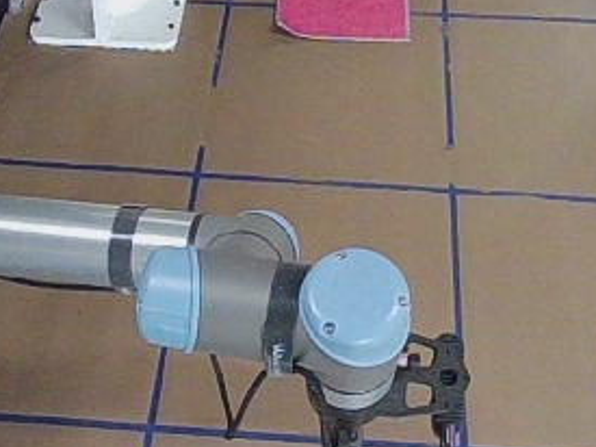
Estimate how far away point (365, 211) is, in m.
1.212
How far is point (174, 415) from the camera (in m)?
1.030
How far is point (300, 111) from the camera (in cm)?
132.7
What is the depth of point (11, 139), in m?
1.295
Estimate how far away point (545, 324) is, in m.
1.108
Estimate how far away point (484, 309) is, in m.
1.121
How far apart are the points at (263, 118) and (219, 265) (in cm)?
77.1
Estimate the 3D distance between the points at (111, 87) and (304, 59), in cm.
33.4
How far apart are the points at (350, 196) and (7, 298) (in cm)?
52.0
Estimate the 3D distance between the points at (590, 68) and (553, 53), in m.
0.068
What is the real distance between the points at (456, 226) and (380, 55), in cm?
37.0
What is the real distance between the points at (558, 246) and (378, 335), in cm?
73.4
